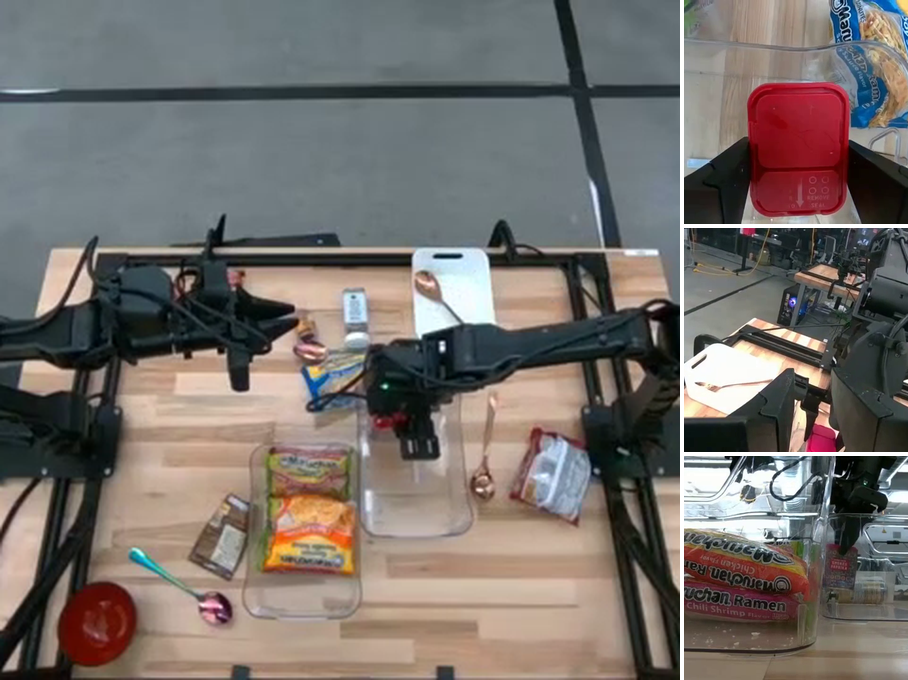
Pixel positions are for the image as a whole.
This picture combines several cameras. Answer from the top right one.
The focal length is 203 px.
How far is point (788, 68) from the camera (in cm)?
20.7
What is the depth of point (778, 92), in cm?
8.8
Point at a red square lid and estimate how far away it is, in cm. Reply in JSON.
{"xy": [797, 143], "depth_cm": 9.0}
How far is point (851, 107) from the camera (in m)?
0.174
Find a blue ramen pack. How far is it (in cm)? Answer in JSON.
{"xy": [872, 68], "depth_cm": 15.0}
